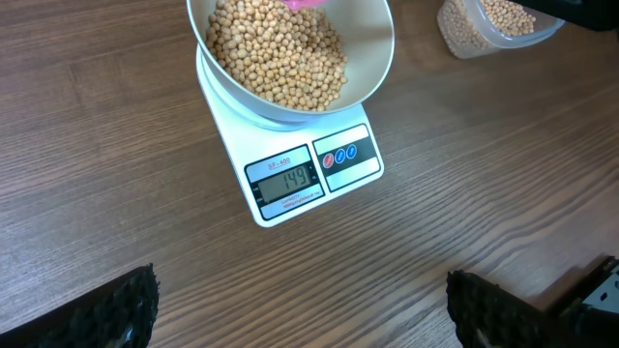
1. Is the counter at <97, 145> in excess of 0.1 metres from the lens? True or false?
True
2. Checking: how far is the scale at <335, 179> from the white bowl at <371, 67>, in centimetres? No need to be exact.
11 centimetres
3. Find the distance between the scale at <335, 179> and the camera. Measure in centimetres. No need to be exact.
32 centimetres
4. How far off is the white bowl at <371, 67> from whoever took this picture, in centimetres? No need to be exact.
28 centimetres
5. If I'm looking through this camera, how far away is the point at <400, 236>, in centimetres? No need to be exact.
35 centimetres
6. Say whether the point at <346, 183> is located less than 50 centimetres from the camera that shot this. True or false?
True
